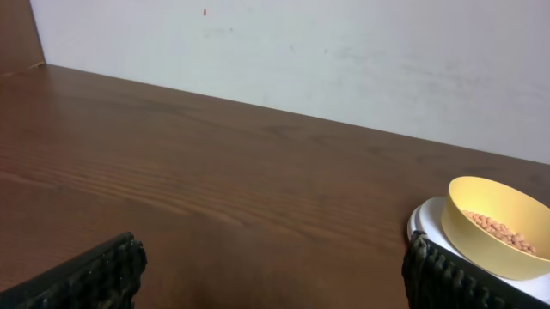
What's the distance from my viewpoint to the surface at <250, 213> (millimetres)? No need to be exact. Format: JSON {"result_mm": 332}
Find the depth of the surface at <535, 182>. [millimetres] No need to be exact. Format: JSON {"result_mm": 541}
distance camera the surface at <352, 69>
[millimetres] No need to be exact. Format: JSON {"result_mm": 555}
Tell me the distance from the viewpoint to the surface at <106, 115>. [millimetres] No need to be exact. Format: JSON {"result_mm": 463}
